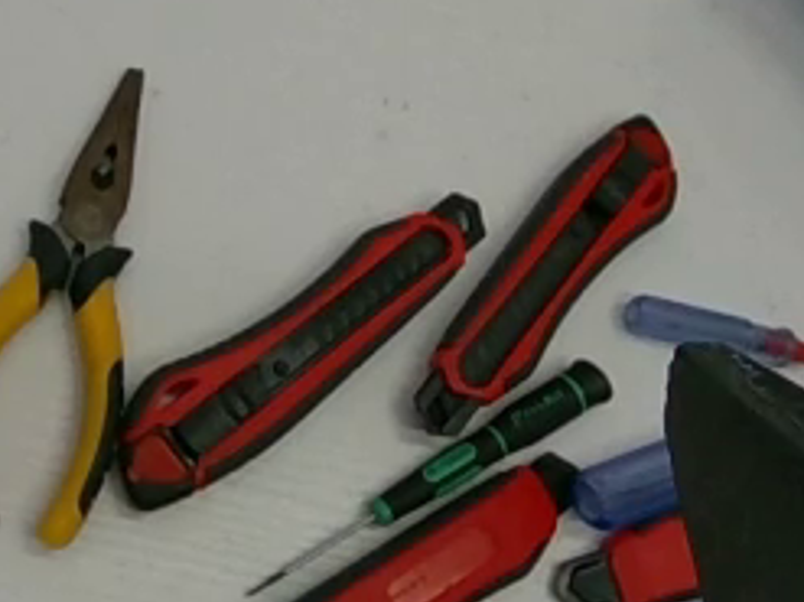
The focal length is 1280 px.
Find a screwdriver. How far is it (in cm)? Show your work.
Position in the image: (577, 388)
Opposite edges: (286, 561), (603, 374)
Apparent size = sqrt((603 - 286)^2 + (561 - 374)^2) = 368 px
Actual size ≈ 12.8 cm
Distance from the camera = focal length * actual size / apparent size = 1280 * 12.8 / 368 = 44.5 cm
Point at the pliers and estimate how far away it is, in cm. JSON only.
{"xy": [73, 258], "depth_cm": 40.4}
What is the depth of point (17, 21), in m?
0.433
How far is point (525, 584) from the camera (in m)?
0.428
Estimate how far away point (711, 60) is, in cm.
53.3
